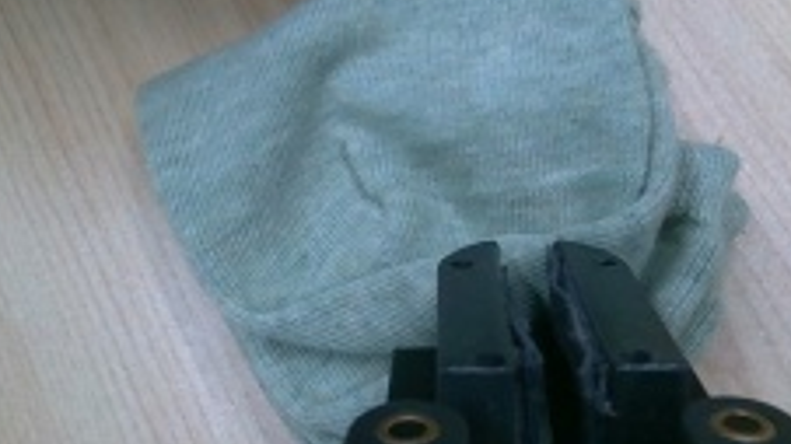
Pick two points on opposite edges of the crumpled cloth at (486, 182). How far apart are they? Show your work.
Actual span ≈ 6.8 cm
Opposite edges: (228, 324), (667, 83)
Span in the image = √((667 - 228)² + (324 - 83)²) = 501 px
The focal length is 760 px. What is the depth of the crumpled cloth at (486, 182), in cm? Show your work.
Depth = focal length × actual span / span in the image = 760 × 6.8 / 501 = 10.3 cm
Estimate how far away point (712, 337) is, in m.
0.119
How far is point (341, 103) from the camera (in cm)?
11.0
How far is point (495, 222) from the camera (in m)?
0.104
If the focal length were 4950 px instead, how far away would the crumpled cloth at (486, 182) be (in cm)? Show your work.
Depth = focal length × actual span / span in the image = 4950 × 6.8 / 501 = 67.2 cm
